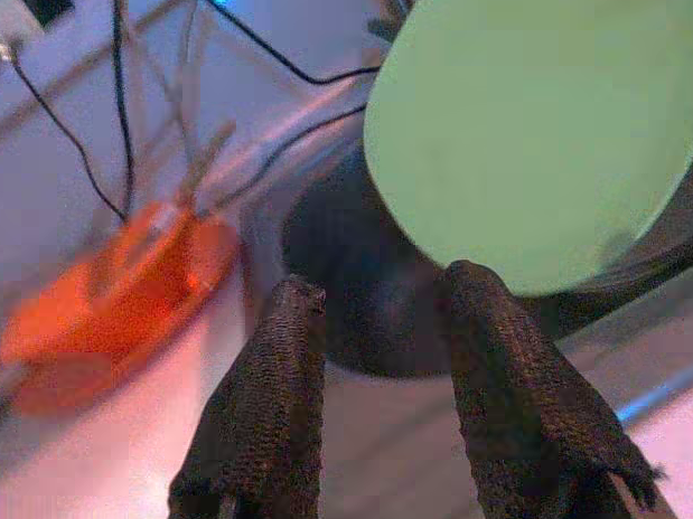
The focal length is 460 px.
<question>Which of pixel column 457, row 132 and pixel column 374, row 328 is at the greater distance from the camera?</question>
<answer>pixel column 374, row 328</answer>
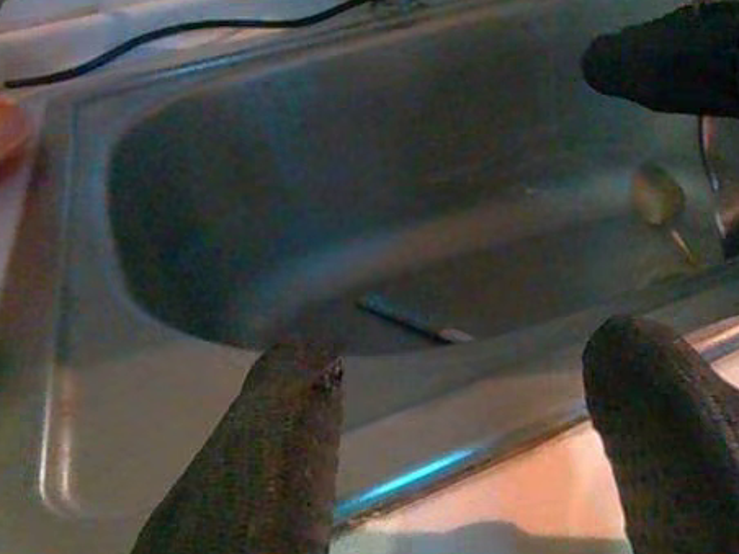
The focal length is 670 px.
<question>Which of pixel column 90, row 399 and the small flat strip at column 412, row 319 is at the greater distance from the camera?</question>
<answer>the small flat strip at column 412, row 319</answer>
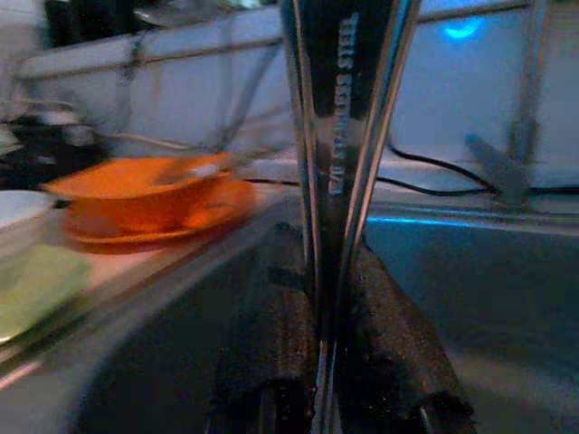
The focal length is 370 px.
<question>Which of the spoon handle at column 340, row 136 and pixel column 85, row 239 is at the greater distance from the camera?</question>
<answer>pixel column 85, row 239</answer>
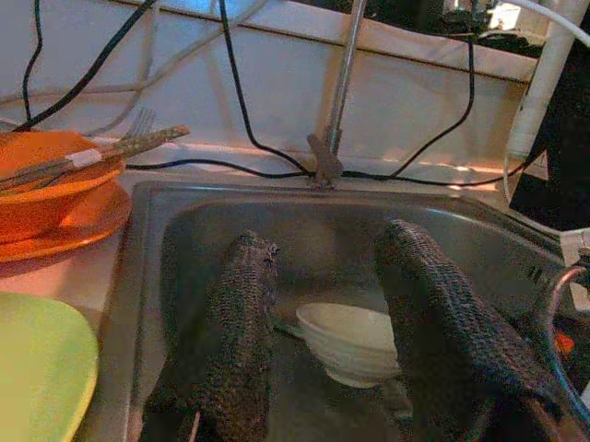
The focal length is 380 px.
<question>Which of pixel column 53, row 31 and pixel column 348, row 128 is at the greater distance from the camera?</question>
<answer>pixel column 348, row 128</answer>
